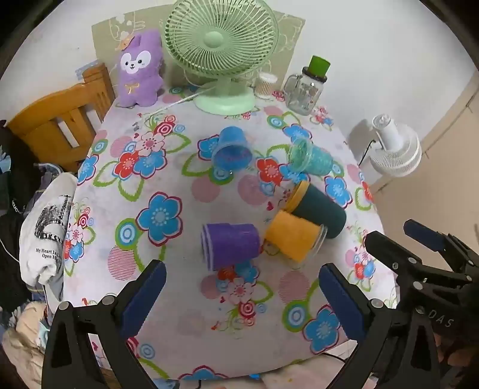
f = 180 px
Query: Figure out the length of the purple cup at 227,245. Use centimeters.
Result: 8.0 cm
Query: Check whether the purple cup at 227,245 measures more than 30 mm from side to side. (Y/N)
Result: Y
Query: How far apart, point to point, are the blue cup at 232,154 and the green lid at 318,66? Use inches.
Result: 13.3 in
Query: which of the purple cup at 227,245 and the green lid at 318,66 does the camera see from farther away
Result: The green lid
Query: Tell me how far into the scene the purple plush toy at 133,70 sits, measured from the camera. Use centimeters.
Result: 30.4 cm
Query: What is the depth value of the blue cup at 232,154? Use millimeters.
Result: 357 mm
